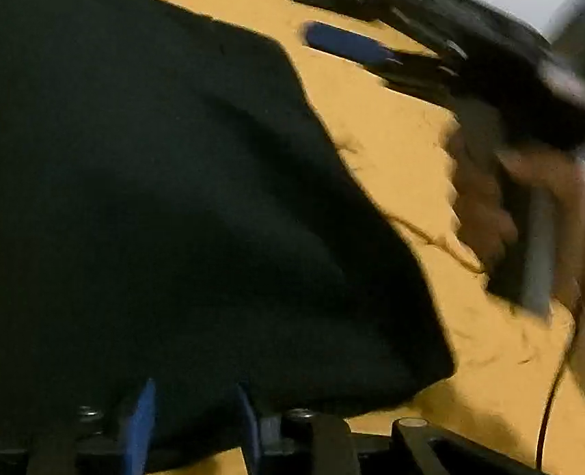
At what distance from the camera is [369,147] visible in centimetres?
56.3

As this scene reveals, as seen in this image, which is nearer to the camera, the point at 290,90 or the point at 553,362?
the point at 290,90

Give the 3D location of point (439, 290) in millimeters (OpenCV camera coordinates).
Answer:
(127, 44, 429)

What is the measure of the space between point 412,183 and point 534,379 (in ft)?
0.844

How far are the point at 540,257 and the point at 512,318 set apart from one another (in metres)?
0.294

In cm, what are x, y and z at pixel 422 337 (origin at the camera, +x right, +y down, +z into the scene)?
(7.4, 5.5, 28.0)

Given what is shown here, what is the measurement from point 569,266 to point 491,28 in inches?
5.83

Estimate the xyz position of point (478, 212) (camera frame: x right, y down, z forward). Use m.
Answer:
(0.109, -0.015, 0.287)

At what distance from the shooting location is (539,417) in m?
0.425

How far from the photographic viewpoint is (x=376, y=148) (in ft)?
1.902

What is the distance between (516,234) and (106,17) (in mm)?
277

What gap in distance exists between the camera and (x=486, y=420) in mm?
339

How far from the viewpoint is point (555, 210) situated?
0.271 m

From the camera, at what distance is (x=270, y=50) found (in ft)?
1.292

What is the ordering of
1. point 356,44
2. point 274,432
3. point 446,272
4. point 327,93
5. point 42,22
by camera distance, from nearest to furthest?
point 274,432
point 42,22
point 356,44
point 446,272
point 327,93

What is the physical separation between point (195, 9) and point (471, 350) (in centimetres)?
41.8

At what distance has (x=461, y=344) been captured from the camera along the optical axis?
15.33 inches

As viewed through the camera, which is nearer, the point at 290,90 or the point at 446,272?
the point at 290,90

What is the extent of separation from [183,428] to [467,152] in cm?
21.8

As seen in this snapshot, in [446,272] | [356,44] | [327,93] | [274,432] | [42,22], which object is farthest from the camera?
[327,93]

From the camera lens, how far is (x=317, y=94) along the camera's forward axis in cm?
56.3

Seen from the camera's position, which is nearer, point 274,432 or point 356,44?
point 274,432

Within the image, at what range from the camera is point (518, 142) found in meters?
0.263
